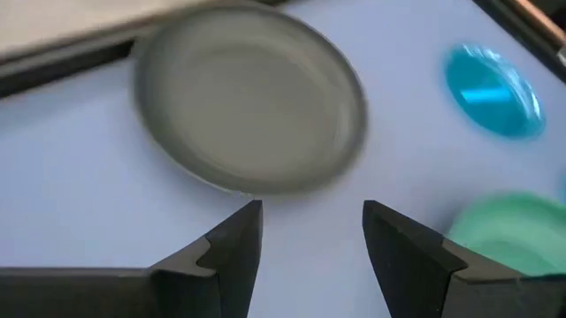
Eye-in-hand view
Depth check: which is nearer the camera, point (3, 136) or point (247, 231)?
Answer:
Point (247, 231).
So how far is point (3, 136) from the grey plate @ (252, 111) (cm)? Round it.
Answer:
18 cm.
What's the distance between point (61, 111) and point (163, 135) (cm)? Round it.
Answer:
8 cm.
